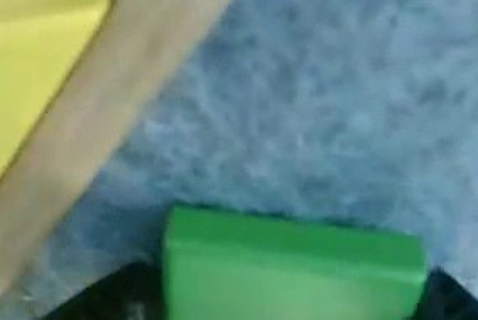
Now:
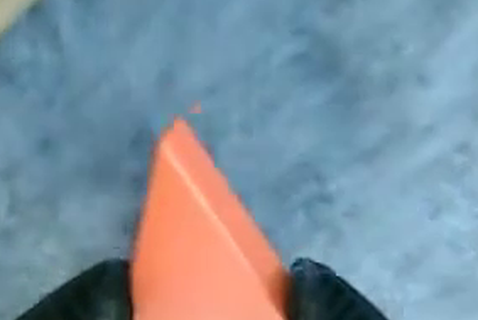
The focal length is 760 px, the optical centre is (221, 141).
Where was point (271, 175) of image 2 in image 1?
[462, 199]
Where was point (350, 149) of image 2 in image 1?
out of view
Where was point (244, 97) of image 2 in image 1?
[421, 127]
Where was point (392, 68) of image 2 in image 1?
out of view
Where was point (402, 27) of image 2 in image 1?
out of view
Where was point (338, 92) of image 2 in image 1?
out of view
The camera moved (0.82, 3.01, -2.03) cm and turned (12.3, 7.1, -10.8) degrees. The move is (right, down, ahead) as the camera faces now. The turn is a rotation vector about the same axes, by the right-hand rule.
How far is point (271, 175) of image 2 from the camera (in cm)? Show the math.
Match in image 1: (462, 199)
Lens distortion: small
Corrected for the turn = (462, 199) rotated by (-12.3, -7.1, 10.8) degrees = (340, 400)
Shift in y = 400 − 175 = 225 px
Pixels from centre = 400 − 141 = 259 px
Depth = (focal length × move down − pixels from centre × move ahead) ÷ shift = (760 × 3.01 − 259 × (-2.03)) ÷ 225 = (2287.6 − (-525.77)) ÷ 225 = 2813.37 ÷ 225 = 12.5 cm
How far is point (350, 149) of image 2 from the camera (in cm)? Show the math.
Match in image 1: out of view, so can't triangulate
Depth ≈ 12.3 cm
